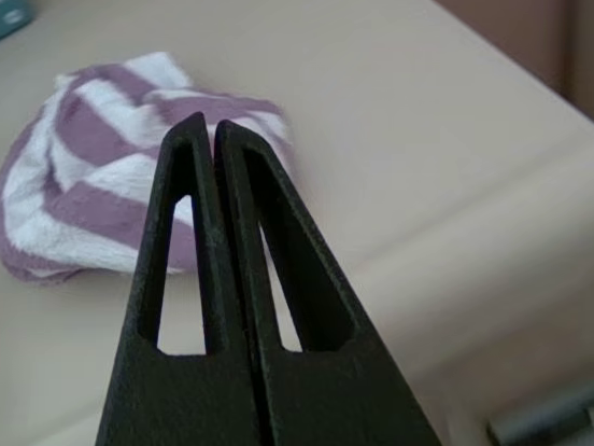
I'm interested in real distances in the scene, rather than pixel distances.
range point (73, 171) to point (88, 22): 23.2 cm.
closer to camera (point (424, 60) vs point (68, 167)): Point (68, 167).
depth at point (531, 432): 115.1 cm.
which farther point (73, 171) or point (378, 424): Point (73, 171).
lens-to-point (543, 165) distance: 38.9 cm.
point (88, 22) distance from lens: 55.0 cm.
